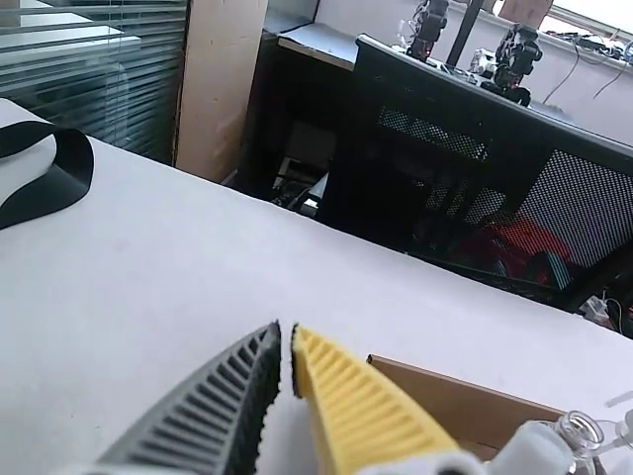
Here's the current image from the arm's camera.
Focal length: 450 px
how far apart the surface at (557, 18) and the surface at (587, 164)
Answer in mm.
Answer: 1880 millimeters.
how far apart the surface at (490, 106) and the surface at (560, 397)
Answer in mm.
Answer: 436 millimeters.
how far apart the surface at (572, 86) and the surface at (584, 31)
Answer in mm.
Answer: 251 millimeters.
